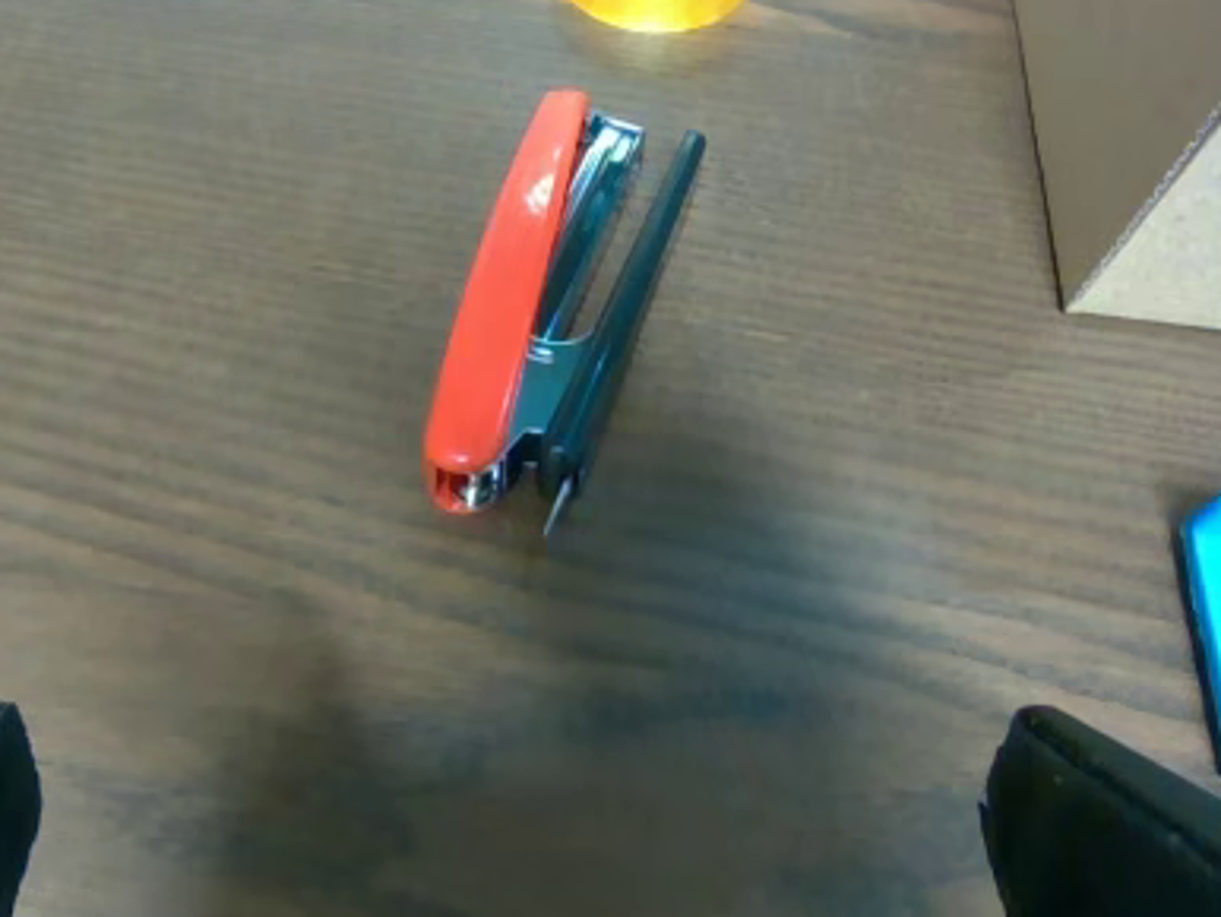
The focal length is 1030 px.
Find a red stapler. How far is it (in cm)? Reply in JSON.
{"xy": [529, 374], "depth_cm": 19.8}
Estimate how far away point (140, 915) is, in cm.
16.6
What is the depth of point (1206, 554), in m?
0.189
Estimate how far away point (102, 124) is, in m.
0.257
